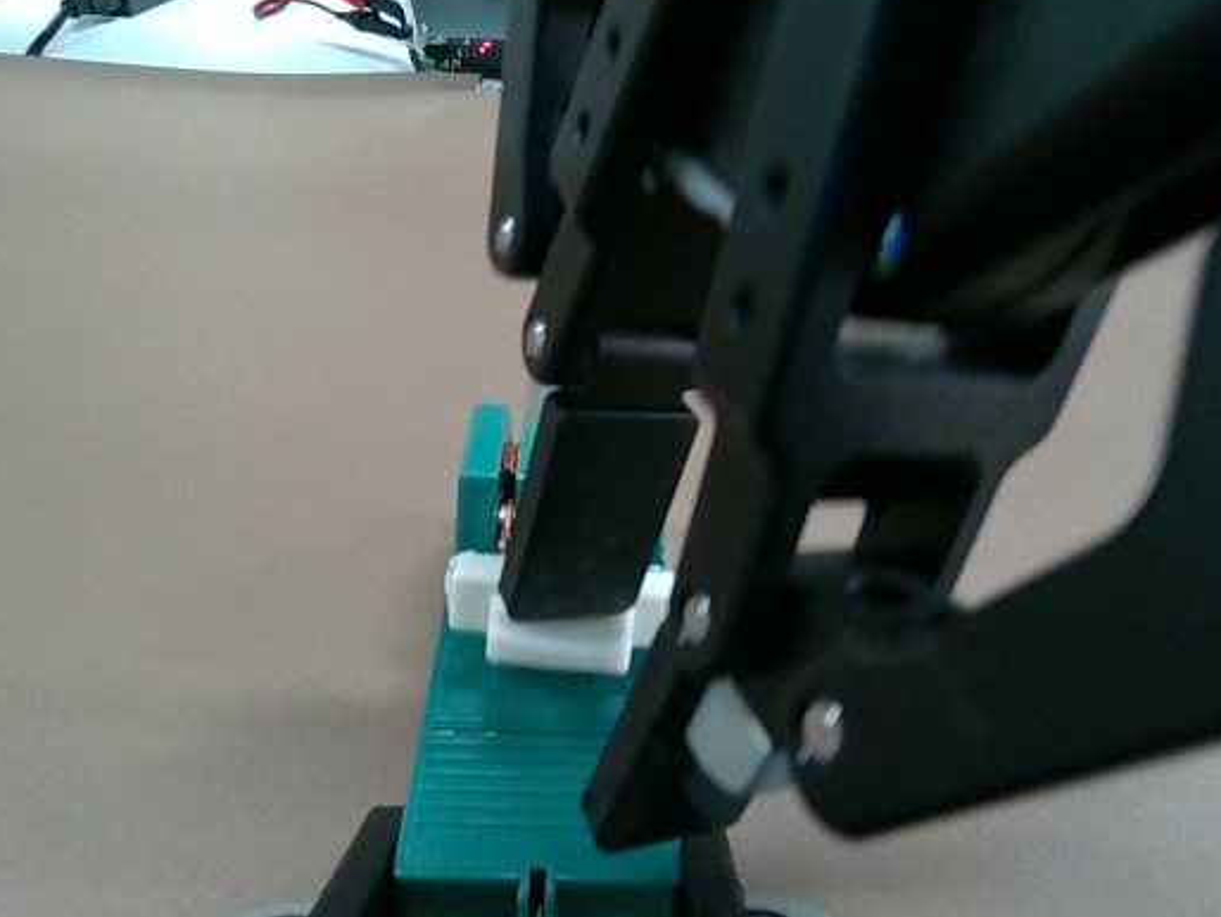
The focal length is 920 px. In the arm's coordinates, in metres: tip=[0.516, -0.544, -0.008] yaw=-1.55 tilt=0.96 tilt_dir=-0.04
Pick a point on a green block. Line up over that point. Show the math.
Green block: at (511, 759)
Spot straight below the gripper: (545, 857)
Error right in the picture ≈ -0.007 m
Error up in the picture ≈ 0.000 m
Picture right, in the arm's axes = (cos(yaw), sin(yaw)) = (cos(-1.55), sin(-1.55)) = (0.021, -1.000)
Picture up, in the arm's axes = (-sin(yaw), cos(yaw)) = (1.000, 0.021)
Move = error right * picture right + error up * picture up = -0.007 * (0.021, -1.000) + 0.000 * (1.000, 0.021) = (0.000, 0.007) m
Target = tip + move = (0.516, -0.544) + (0.000, 0.007) = (0.516, -0.537) m
Distance to move = sqrt(0.000^2 + 0.007^2) = 0.007 m
Lined up before the move (within 0.02 m)? 0.007 < 0.02, so yes
